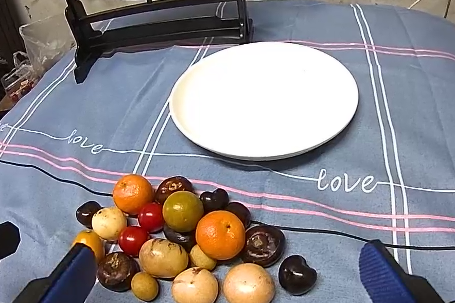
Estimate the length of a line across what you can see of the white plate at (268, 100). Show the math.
Real size: about 25.3 cm
Edge pixels: (169, 104), (357, 97)
Size in pixels = sqrt((357 - 169)^2 + (104 - 97)^2) = 188 px
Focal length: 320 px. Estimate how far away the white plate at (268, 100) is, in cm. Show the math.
Depth = focal length * real size / size in pixels = 320 * 25.3 / 188 = 43.1 cm
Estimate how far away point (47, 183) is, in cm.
39.3
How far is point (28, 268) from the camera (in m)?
0.305
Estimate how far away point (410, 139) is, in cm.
34.7
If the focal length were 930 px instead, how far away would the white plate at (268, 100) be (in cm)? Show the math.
Depth = focal length * real size / size in pixels = 930 * 25.3 / 188 = 125.2 cm
